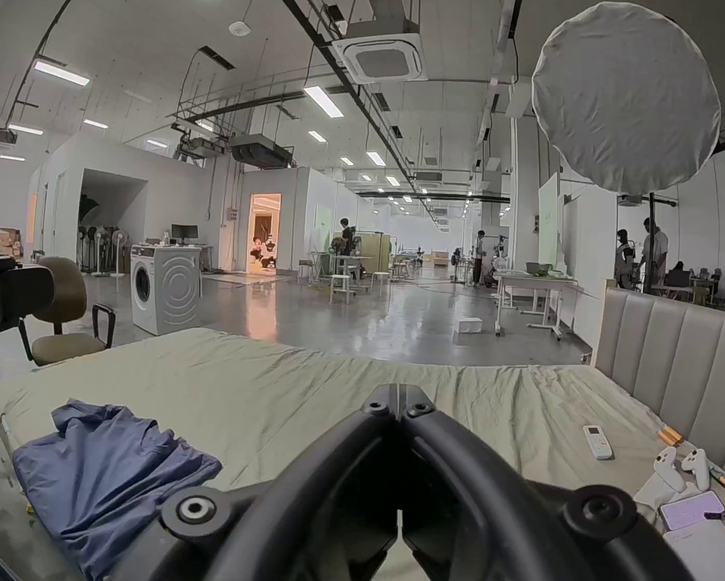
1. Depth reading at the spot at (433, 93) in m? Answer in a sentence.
Measured from the camera, the spot at (433, 93) is 6.19m away.
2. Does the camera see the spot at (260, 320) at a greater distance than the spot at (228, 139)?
No.
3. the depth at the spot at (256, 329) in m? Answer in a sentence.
The distance between the lens and the spot at (256, 329) is 3.25m.
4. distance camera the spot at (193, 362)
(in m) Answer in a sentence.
Measured from the camera, the spot at (193, 362) is 1.01m away.
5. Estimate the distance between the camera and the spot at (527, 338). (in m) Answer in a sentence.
The depth at the spot at (527, 338) is 3.07m.
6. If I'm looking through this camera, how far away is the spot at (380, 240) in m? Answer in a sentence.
The distance between the lens and the spot at (380, 240) is 7.44m.
